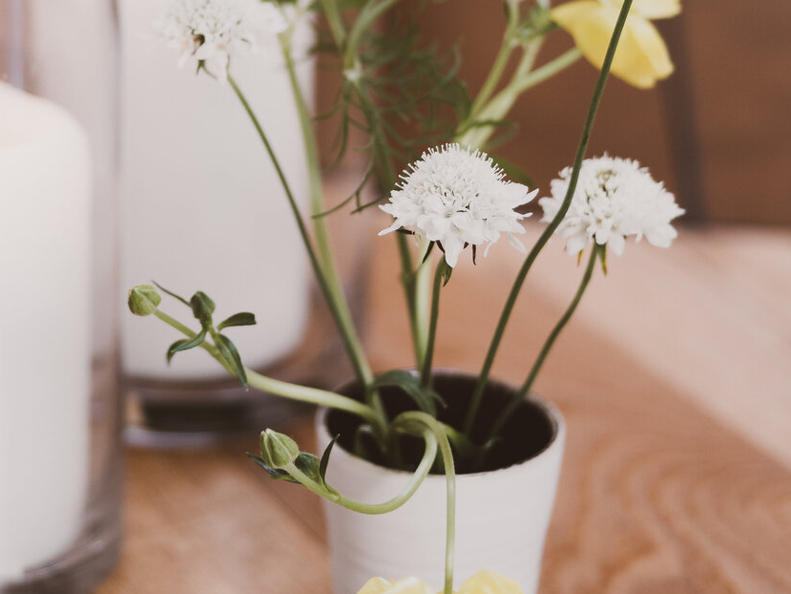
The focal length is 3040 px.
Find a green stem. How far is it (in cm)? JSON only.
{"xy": [594, 101], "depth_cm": 65.6}
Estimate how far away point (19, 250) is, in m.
0.730
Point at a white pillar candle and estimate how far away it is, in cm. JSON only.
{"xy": [174, 112], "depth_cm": 83.3}
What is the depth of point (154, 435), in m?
0.838
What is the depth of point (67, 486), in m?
0.757
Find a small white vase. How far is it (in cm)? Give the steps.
Location: (423, 524)
Edge pixels: (333, 569), (560, 473)
Size in the image = √((560 - 333)² + (569 - 473)²) = 246 px
Real size ≈ 5.7 cm
Depth = focal length × real size / size in the image = 3040 × 5.7 / 246 = 70.4 cm
